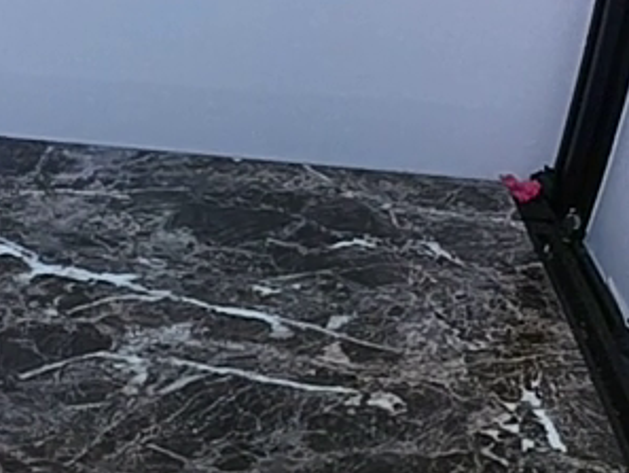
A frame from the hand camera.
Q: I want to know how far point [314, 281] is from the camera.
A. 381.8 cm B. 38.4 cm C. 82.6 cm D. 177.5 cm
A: B. 38.4 cm
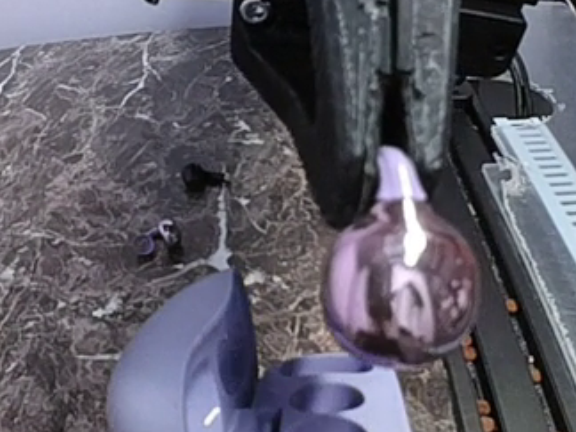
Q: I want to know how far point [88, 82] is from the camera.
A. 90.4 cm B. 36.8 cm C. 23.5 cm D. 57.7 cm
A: D. 57.7 cm
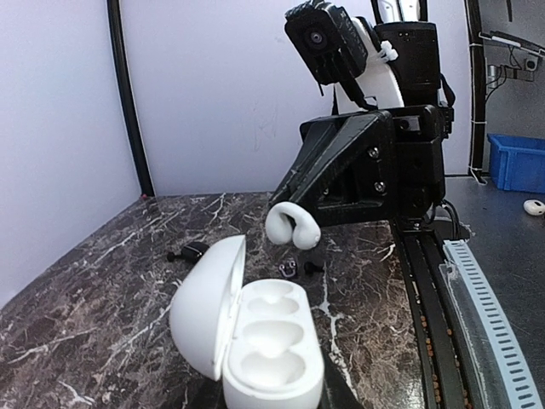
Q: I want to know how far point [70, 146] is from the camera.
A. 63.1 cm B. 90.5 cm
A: A. 63.1 cm
